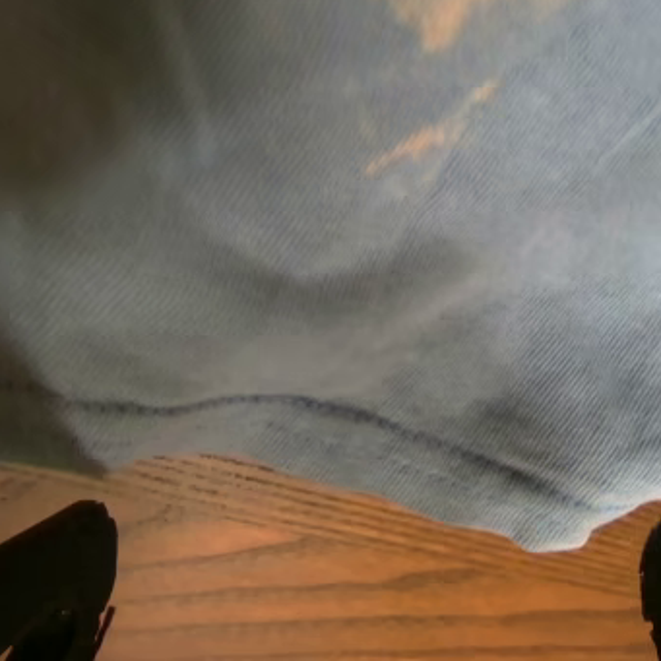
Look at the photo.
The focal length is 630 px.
[request] How far ahead along the tool axis is the cloth at pixel [473, 237] from the TCP?
[reply] About 36 mm.
[request] how far to strafe and how far to raise or lower to aim at the cloth at pixel [473, 237]
[reply] Right 17 mm / up 35 mm.
